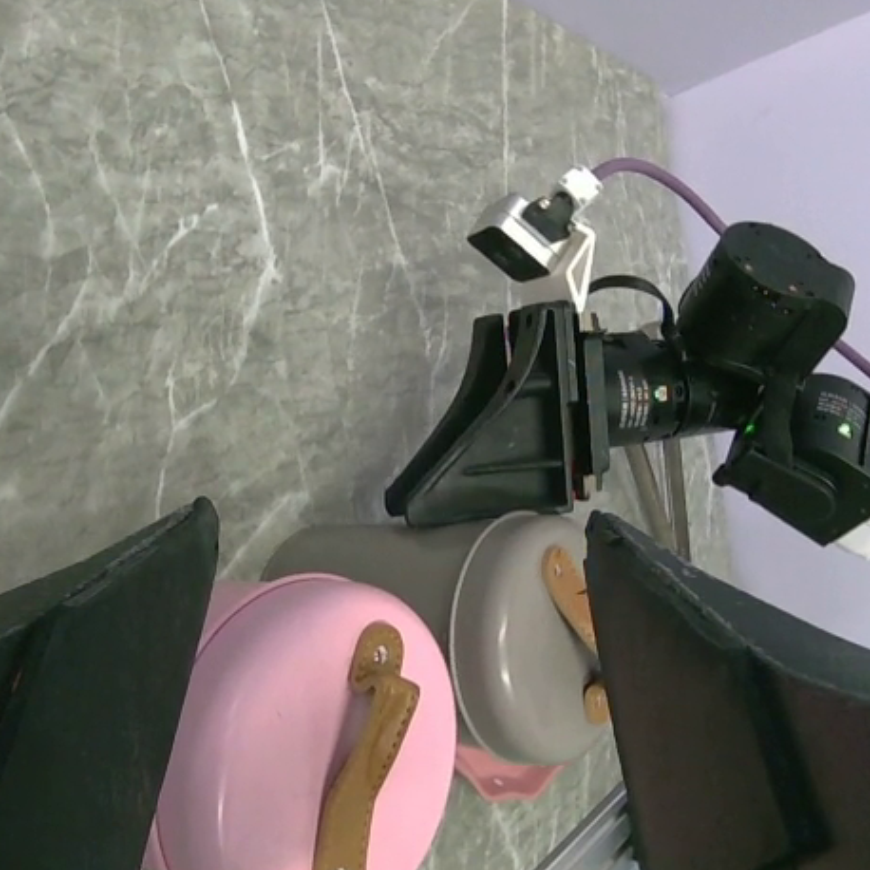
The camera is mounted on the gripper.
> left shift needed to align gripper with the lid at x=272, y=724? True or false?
True.
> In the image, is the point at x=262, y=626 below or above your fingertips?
Below.
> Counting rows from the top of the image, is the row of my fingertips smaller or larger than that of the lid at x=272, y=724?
Smaller.
